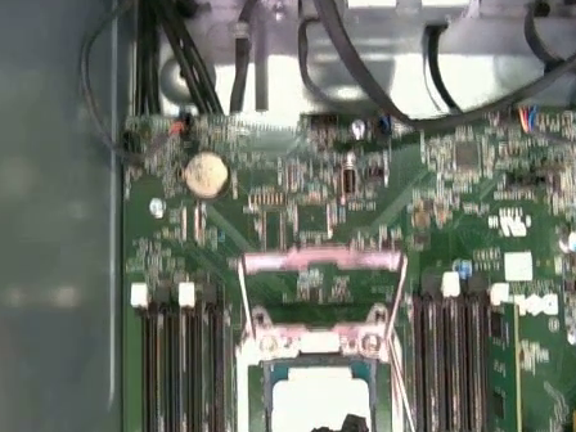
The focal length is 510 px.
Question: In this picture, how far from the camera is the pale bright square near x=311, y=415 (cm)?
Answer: around 22.2 cm

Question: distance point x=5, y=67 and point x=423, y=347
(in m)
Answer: around 0.194 m

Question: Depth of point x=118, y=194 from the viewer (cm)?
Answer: around 24.0 cm

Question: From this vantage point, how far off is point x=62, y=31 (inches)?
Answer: around 7.5 in

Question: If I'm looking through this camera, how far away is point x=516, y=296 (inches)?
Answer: around 9.2 in

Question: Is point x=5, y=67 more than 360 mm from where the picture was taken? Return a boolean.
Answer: false

